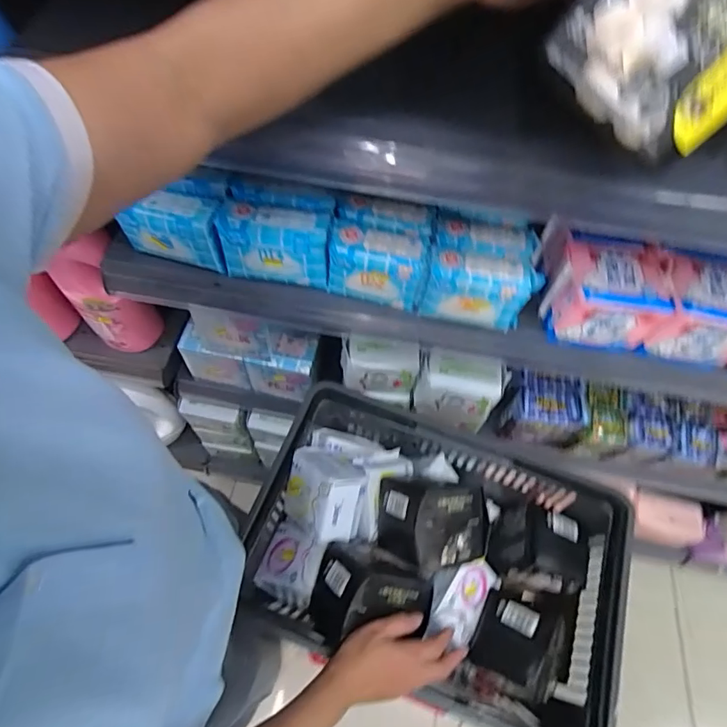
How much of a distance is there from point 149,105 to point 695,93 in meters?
0.325

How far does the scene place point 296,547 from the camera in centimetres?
62.8

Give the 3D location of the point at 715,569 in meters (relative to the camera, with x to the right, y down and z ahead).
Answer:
(0.813, 0.477, 1.094)

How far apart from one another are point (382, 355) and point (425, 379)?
0.241 feet

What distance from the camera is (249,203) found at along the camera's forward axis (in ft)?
1.835

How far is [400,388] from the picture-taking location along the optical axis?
2.629 ft

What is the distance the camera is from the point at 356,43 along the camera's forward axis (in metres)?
0.306

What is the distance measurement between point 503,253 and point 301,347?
15.20 inches

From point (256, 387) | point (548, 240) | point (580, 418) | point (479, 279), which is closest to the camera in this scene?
point (479, 279)

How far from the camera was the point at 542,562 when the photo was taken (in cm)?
63.4

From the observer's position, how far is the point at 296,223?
52.6 centimetres

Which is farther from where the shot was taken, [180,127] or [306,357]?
[306,357]

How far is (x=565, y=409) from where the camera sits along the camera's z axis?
77.0 centimetres

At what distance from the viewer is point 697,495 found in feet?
2.896

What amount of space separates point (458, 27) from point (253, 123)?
0.574 feet

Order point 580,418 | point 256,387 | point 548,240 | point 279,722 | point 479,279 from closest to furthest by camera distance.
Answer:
point 279,722 → point 479,279 → point 548,240 → point 580,418 → point 256,387

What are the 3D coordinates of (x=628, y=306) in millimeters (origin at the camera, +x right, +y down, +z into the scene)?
(280, -60, 502)

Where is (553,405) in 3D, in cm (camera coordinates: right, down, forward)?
(31.0, 6.8, 77.1)

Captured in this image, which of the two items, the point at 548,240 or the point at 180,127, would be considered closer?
the point at 180,127

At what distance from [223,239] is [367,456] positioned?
34.1 centimetres

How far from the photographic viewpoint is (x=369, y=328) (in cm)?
60.7

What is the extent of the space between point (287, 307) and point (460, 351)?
23.0 cm
